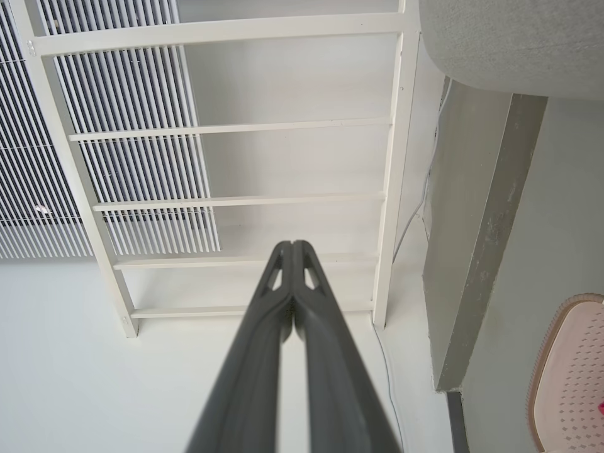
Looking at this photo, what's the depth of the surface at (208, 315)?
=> 1030 millimeters
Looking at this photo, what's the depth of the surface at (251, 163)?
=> 1024 millimeters
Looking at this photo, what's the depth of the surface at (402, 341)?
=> 1005 millimeters
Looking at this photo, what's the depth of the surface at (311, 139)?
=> 996 millimeters
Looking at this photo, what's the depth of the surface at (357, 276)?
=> 1060 millimeters
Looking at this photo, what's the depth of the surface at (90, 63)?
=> 692 millimeters
